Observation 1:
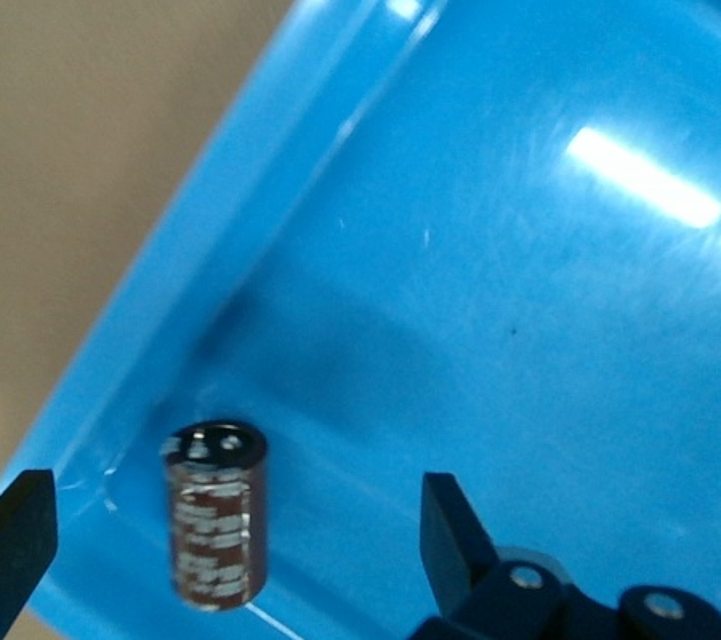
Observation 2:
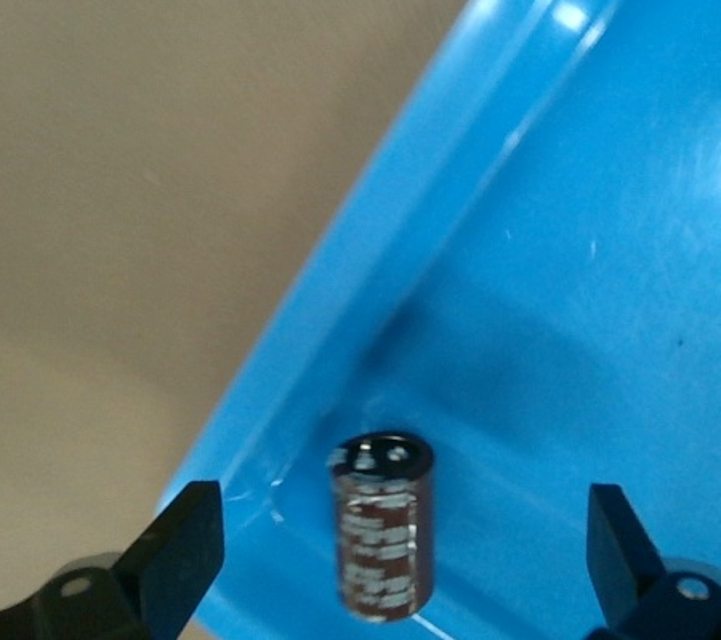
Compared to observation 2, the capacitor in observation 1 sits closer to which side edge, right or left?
Left.

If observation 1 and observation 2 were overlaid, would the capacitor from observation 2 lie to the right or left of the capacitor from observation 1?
Right.

